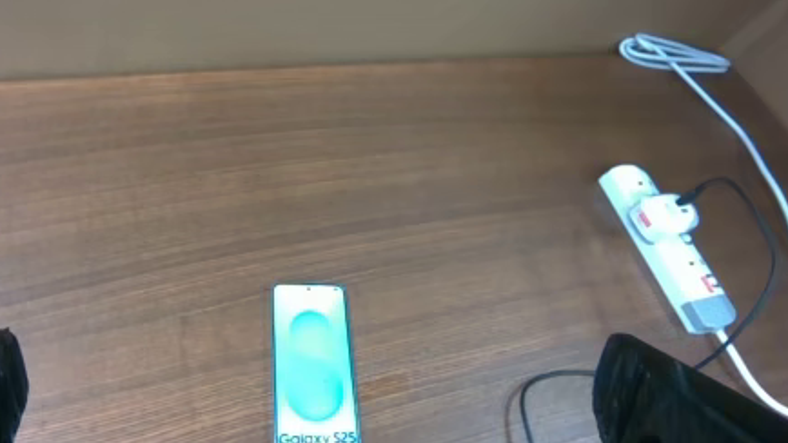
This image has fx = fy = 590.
### Distance, please: fingertips to the phone at (315, 391). Roughly is fine.
Around 434 millimetres

